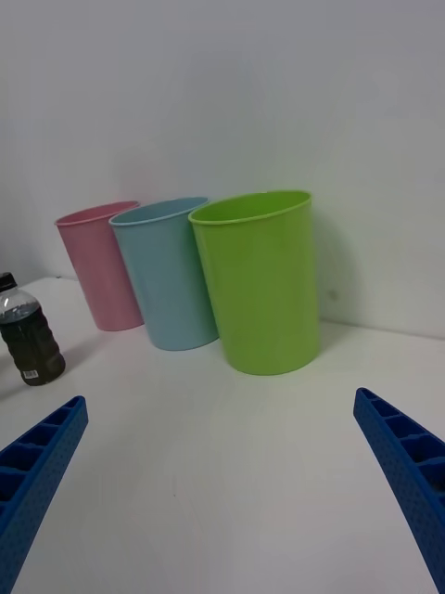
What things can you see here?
There are three bins in pink, light blue and green, a dark bottle, and two blue gripper fingers.

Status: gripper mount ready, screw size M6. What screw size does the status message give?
M6

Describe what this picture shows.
Three colored bins stand in a row on a white surface near a white wall, with a dark bottle at the left and blue gripper fingers at the lower edges.

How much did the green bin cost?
Can't tell from the photo.

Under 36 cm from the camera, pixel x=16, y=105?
no

